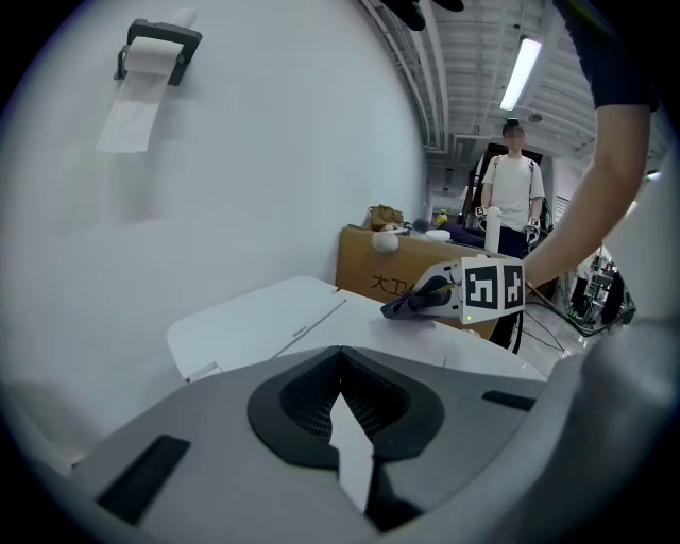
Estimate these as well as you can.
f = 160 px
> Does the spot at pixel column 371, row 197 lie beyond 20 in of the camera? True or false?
True
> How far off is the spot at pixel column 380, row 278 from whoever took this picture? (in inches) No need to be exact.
29 in
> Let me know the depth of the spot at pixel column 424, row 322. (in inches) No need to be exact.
13 in
